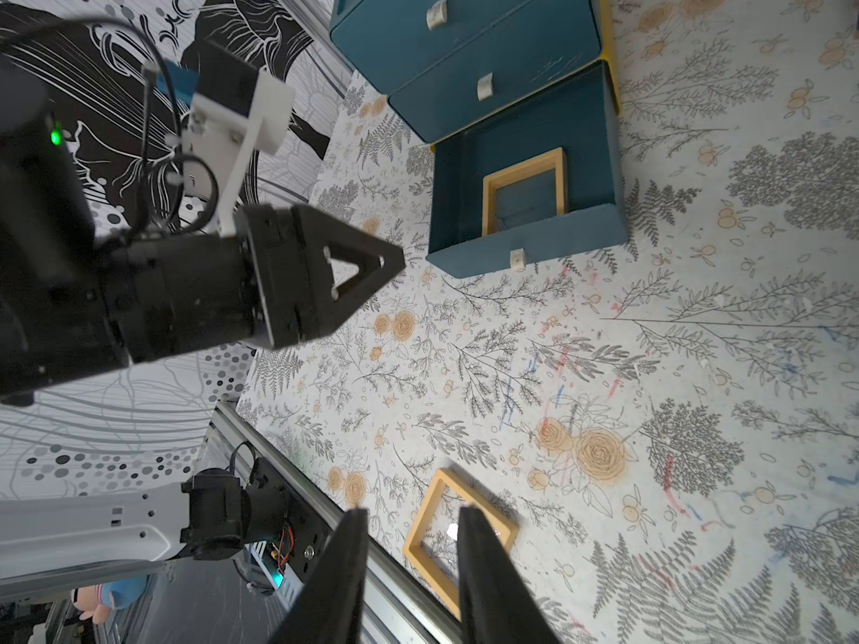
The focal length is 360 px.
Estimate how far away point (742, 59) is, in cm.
30.9
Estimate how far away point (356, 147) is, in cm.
66.7
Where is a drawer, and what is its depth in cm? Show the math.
Pixel: (543, 43)
Endpoints: (480, 36), (514, 101)
Size in pixels = √((514 − 480)² + (101 − 36)²) = 73 px
Actual size ≈ 6.7 cm
Distance from the camera = focal length × actual size / size in pixels = 360 × 6.7 / 73 = 33.0 cm
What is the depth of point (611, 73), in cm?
33.0
